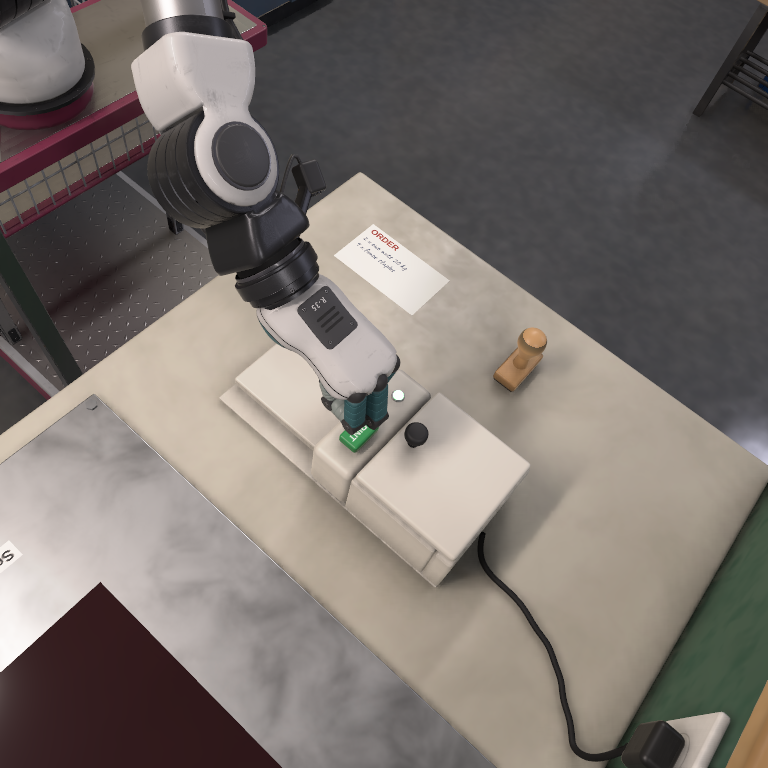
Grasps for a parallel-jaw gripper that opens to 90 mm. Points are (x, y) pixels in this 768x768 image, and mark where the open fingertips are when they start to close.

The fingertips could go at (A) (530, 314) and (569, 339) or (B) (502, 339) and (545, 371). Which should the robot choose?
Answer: B

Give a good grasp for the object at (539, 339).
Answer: [[509, 335], [547, 363]]

